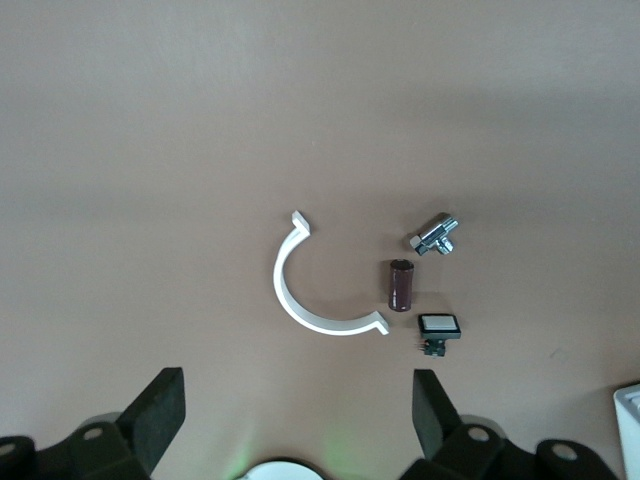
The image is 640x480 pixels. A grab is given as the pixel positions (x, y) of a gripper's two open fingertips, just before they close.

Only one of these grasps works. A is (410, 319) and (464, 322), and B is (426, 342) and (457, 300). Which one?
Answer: A

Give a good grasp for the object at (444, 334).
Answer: [[406, 325], [467, 318]]

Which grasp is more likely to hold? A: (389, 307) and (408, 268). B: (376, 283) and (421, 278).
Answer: B

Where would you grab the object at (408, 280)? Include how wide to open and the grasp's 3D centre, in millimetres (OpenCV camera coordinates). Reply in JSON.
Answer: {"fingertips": [[380, 282], [417, 282]], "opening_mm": 48, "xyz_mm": [97, 48, 495]}

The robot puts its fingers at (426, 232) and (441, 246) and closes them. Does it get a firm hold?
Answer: No

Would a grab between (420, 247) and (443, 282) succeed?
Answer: No

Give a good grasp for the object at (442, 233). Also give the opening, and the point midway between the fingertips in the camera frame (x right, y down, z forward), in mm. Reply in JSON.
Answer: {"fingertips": [[425, 218], [448, 255]], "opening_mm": 59, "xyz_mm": [138, -8, 470]}

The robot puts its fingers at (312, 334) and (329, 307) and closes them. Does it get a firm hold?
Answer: Yes

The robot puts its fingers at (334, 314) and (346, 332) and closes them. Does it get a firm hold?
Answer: Yes

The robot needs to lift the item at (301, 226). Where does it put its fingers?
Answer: [[299, 325], [325, 310]]

